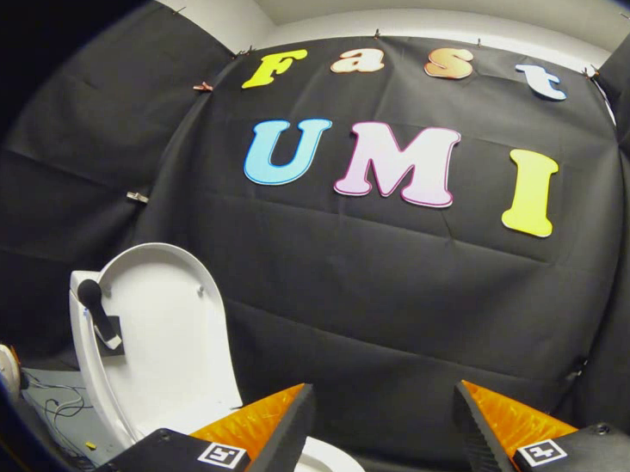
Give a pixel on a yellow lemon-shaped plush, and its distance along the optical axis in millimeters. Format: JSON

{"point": null, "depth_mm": null}

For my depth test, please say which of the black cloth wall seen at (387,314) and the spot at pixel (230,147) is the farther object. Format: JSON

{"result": "spot at pixel (230,147)"}

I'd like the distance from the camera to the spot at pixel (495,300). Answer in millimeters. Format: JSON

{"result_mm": 621}

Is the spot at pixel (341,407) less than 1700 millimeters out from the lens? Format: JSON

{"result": true}

